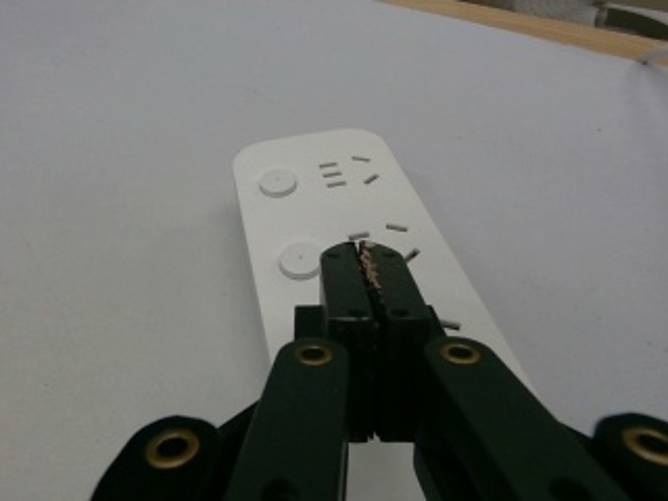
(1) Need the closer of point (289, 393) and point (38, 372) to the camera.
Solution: Point (289, 393)
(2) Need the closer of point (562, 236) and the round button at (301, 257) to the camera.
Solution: The round button at (301, 257)
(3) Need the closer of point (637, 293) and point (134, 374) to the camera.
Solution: Point (134, 374)
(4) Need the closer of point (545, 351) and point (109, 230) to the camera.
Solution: Point (545, 351)
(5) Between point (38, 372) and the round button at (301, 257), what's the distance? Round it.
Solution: 10 centimeters
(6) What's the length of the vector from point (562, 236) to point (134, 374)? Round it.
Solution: 18 centimeters
